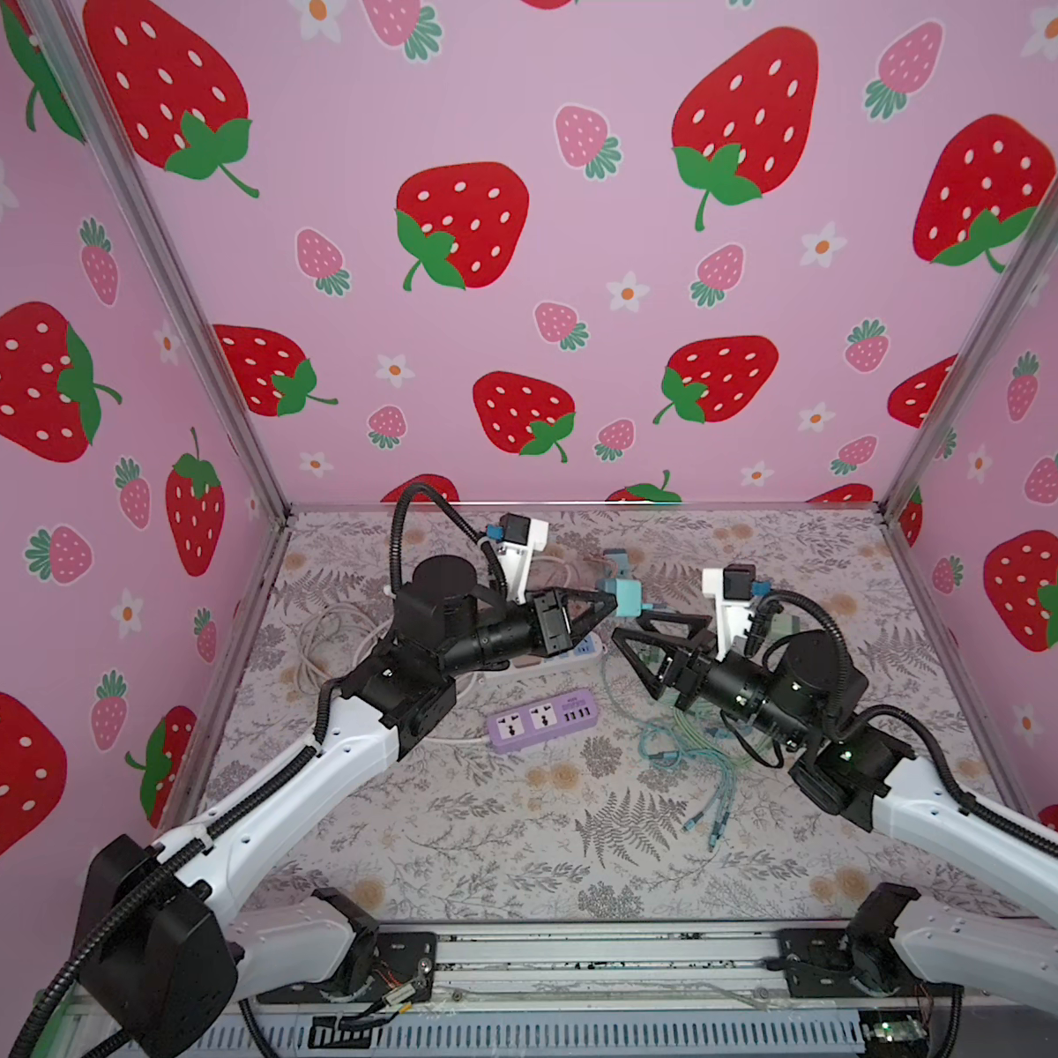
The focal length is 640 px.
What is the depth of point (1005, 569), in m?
0.969
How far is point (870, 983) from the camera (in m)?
0.713
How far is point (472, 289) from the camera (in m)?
0.949
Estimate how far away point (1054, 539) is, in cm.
86.8
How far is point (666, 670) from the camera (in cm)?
63.2
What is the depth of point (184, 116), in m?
0.779
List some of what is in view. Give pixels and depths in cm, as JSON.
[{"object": "aluminium base rail", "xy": [494, 993], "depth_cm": 74.1}, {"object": "purple power strip", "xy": [532, 725], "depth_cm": 92.6}]
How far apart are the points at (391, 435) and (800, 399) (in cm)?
71.9
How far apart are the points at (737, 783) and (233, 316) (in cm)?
101.7
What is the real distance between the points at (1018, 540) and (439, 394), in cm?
92.7
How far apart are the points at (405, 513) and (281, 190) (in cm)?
58.5
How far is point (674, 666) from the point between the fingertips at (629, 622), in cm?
9.2
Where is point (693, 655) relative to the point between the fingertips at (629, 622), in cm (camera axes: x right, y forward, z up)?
5.0, -8.8, -2.3
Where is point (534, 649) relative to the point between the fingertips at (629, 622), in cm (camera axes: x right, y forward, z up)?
-10.0, -4.3, -2.3
